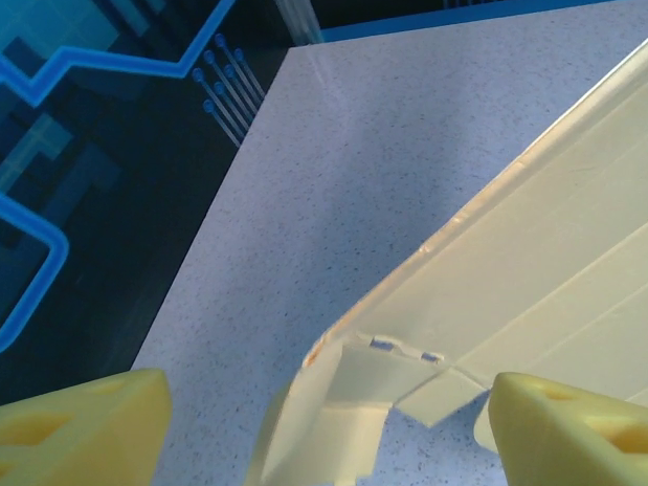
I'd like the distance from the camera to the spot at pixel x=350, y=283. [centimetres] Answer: 44.9 cm
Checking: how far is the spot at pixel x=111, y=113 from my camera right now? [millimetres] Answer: 452 mm
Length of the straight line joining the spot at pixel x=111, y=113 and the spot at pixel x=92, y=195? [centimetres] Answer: 9.5 cm
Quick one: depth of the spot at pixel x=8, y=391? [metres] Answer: 0.380 m
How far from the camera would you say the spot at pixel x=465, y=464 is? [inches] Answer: 12.8 in
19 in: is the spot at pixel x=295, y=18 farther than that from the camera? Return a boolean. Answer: true
